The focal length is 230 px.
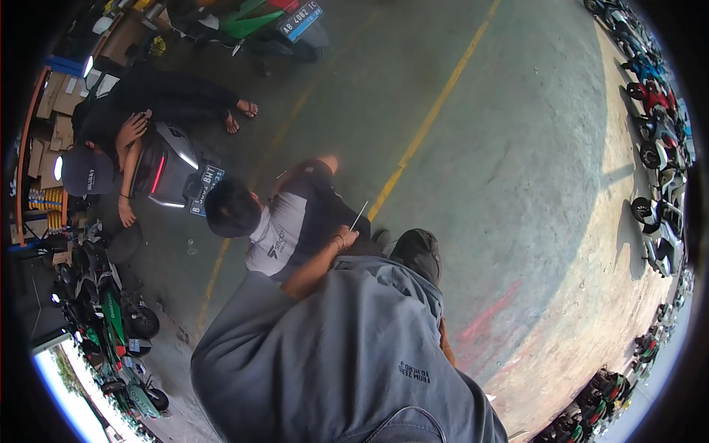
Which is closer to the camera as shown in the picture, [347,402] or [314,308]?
[347,402]

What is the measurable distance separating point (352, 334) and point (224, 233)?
647mm

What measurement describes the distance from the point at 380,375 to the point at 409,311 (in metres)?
0.204

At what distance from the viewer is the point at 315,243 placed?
84.1 centimetres

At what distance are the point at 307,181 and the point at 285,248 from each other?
0.889ft

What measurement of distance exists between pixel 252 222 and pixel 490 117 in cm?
165.2

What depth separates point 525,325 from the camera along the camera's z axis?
1.454m

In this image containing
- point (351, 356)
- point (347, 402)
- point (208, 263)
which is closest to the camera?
point (347, 402)

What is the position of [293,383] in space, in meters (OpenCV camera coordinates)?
(-0.054, 0.142, 0.156)

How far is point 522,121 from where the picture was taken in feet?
4.305

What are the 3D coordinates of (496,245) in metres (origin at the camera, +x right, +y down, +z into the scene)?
(1.036, 0.187, 1.432)

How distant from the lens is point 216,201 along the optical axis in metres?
0.669

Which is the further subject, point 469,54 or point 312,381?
point 469,54

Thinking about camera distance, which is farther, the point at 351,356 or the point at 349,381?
the point at 351,356

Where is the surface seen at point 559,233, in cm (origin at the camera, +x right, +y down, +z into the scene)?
(181.0, 11.6, 140.2)

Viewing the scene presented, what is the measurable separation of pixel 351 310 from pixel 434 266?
0.499 m

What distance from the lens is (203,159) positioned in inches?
41.96

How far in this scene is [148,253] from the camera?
5.425 feet

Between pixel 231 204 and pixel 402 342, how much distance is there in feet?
2.207

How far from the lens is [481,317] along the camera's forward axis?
4.863ft

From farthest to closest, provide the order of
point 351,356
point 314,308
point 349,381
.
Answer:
point 314,308 > point 351,356 > point 349,381

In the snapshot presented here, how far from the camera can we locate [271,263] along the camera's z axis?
0.832m

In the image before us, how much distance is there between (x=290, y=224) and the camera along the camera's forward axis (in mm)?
820
